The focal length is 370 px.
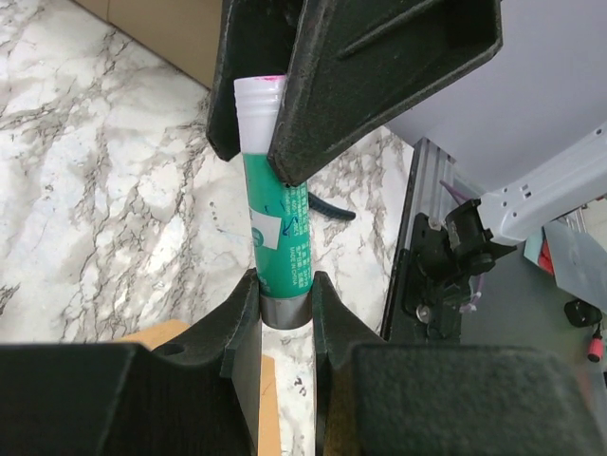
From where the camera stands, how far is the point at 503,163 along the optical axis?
0.767 m

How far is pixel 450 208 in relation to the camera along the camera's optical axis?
713mm

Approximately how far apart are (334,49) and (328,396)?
9.1 centimetres

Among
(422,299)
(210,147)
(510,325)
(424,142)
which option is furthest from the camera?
(424,142)

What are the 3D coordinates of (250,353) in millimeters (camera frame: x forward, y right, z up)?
(71, -11, -23)

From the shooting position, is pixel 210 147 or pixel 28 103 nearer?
pixel 28 103

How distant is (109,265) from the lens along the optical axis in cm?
36.8

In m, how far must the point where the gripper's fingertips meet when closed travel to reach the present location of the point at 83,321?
0.278

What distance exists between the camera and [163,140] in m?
0.464

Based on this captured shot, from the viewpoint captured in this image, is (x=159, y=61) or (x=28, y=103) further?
(x=159, y=61)

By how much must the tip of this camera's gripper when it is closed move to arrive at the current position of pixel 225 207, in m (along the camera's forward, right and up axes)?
(0.317, -0.095, 0.050)

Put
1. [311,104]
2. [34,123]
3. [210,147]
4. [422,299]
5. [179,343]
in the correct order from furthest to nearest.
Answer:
[422,299], [210,147], [34,123], [311,104], [179,343]

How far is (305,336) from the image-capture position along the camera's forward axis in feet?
0.274

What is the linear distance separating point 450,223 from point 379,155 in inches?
8.70

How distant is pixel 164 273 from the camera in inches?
15.44

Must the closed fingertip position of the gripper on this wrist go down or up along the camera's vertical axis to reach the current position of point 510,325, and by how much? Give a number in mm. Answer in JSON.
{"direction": "down", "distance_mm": 142}

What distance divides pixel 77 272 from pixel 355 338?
1.157ft

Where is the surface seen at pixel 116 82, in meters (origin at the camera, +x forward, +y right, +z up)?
(0.467, -0.242, 0.190)

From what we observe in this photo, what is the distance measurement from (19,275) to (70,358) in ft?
1.235

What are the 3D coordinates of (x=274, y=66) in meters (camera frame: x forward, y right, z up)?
(0.142, -0.012, 0.063)

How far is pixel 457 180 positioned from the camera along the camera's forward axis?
0.774 m

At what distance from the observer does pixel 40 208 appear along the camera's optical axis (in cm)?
35.8

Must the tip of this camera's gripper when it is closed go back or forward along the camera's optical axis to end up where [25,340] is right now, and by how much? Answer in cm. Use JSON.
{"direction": "forward", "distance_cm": 15.9}

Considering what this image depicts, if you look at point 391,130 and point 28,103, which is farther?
point 391,130

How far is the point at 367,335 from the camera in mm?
82

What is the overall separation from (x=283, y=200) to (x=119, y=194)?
35.3 cm
